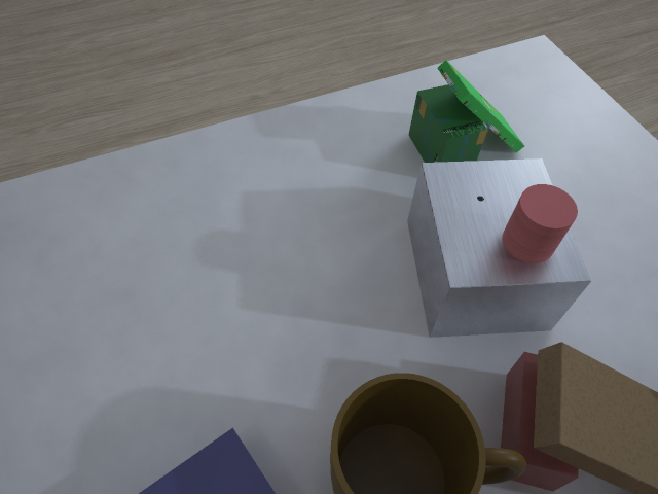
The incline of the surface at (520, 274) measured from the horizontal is 0°.
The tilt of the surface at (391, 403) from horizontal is 88°.
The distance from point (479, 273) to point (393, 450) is 13 cm.
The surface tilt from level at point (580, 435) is 25°.
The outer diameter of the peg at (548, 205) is 4 cm.
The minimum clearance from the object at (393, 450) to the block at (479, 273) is 7 cm.
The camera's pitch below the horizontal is 55°.
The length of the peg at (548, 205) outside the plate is 4 cm.
